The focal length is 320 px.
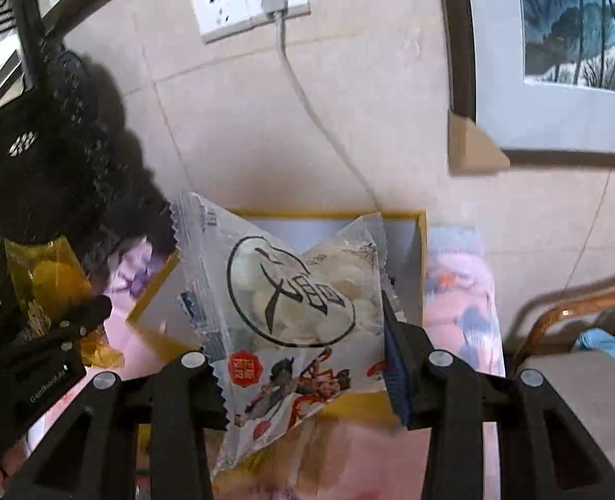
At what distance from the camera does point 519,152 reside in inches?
13.93

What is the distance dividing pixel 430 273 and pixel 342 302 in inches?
14.48

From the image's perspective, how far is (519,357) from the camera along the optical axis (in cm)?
57.8

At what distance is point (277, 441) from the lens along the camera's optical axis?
28.8 cm

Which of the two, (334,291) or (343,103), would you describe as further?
(343,103)

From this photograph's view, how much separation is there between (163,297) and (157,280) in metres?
0.025

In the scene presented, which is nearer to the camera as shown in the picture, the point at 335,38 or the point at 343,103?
the point at 335,38

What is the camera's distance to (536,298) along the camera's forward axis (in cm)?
58.8

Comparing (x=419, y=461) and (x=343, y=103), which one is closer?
(x=419, y=461)

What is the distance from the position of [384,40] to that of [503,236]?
0.397 m

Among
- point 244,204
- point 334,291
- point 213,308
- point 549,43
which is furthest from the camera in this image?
point 244,204

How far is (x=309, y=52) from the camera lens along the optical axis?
36.8cm

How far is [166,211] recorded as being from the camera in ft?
1.806

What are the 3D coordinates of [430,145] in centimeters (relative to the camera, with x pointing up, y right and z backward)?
(15.2, 18.2, -42.3)

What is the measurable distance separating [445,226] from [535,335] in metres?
0.319

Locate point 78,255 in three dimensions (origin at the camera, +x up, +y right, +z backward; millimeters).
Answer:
(-23, -462, -511)

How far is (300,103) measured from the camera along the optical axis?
16.72 inches

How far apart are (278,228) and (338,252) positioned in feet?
1.131

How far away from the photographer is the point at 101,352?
19.9 centimetres

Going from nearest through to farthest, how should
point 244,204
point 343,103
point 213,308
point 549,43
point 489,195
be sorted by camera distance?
point 213,308 < point 549,43 < point 343,103 < point 489,195 < point 244,204

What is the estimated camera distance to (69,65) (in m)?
0.351

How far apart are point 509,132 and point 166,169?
1.987 ft

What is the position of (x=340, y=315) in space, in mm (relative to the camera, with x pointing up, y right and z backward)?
(-22, 11, -104)
